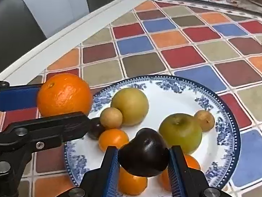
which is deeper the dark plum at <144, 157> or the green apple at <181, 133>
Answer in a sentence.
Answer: Measured from the camera, the farther of the dark plum at <144, 157> and the green apple at <181, 133> is the green apple.
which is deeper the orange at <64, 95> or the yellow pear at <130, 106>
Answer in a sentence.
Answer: Measured from the camera, the farther of the orange at <64, 95> and the yellow pear at <130, 106> is the yellow pear.
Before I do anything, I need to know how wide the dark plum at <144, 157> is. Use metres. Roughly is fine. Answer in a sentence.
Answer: The span of the dark plum at <144, 157> from edge to edge is 0.03 metres.
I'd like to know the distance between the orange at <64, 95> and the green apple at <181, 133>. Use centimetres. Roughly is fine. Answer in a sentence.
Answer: The straight-line distance between the orange at <64, 95> and the green apple at <181, 133> is 13 centimetres.
